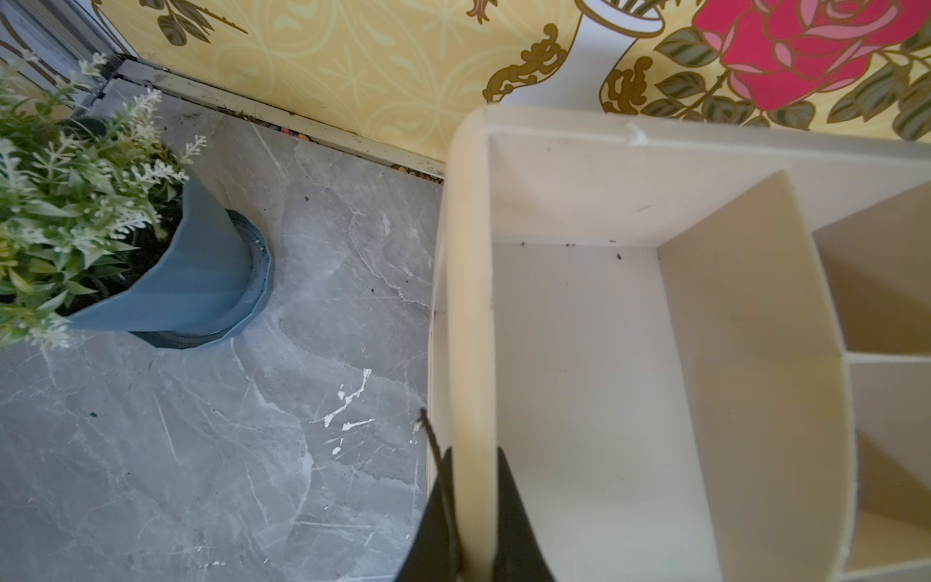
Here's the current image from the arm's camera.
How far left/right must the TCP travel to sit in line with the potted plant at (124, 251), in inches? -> Roughly 7.9 inches left.
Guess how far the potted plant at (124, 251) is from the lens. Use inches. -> I'd estimate 7.4 inches.
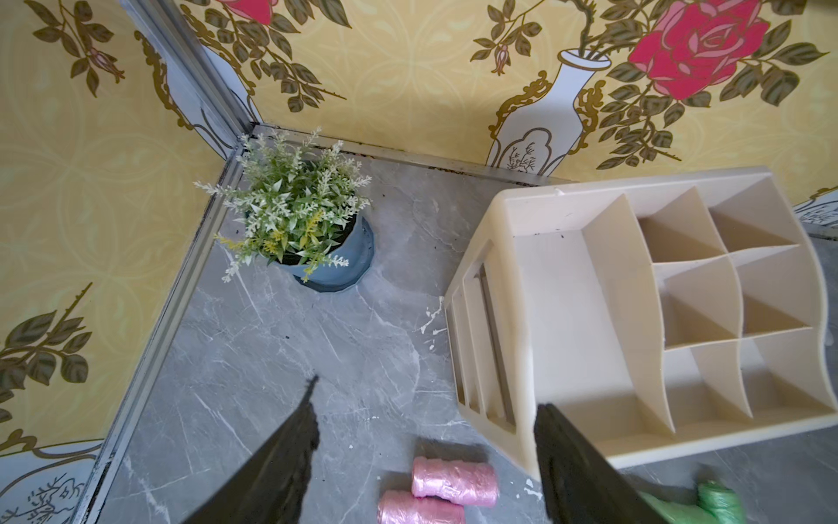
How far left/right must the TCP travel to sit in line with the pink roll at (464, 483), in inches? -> Roughly 2.0 inches right.
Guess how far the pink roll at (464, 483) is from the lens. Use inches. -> I'd estimate 13.6 inches.
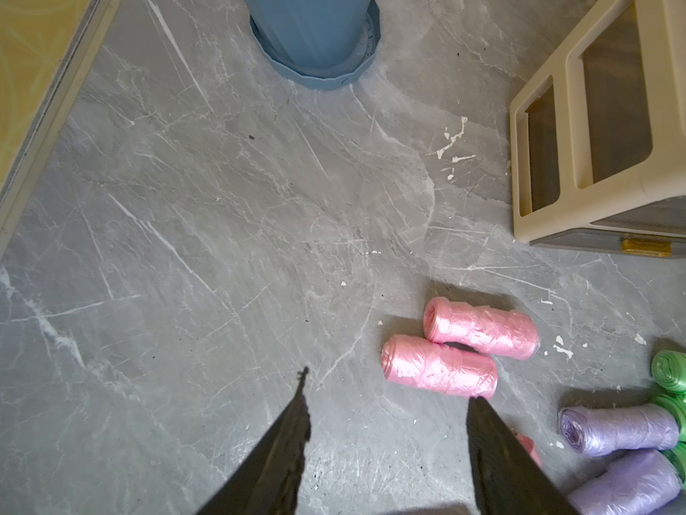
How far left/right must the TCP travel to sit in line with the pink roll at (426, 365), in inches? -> Roughly 1.4 inches right.
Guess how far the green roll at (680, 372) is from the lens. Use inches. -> I'd estimate 11.4 inches.
